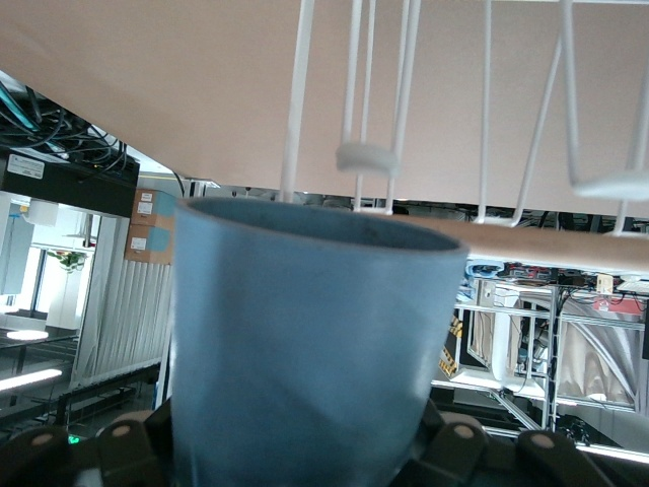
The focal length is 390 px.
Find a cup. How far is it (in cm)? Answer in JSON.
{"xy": [303, 334], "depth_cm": 8.1}
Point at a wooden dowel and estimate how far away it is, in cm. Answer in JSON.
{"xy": [527, 240], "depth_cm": 15.3}
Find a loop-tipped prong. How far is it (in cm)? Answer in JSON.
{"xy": [367, 158], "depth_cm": 21.5}
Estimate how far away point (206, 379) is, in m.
0.09
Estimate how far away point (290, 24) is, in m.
0.31
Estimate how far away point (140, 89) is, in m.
0.46
